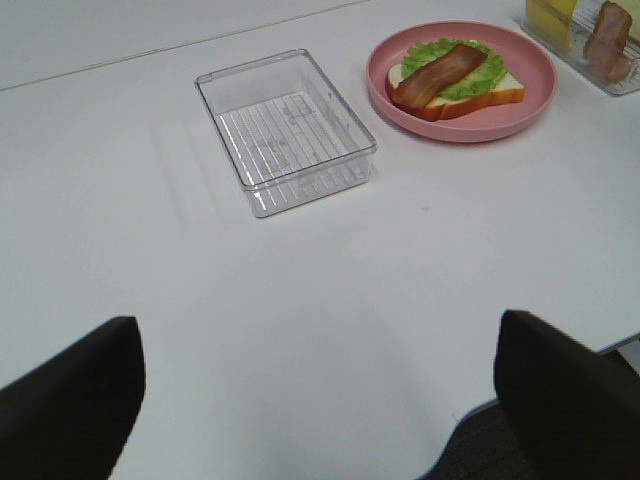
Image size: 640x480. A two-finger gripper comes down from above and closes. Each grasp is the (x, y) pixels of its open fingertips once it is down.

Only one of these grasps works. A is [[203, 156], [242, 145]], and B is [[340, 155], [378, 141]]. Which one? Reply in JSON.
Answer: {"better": "A", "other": "off_balance"}

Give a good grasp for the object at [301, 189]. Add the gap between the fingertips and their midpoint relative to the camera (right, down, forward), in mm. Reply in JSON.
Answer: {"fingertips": [[310, 109], [346, 98]], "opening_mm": 44, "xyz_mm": [12, -126, 544]}

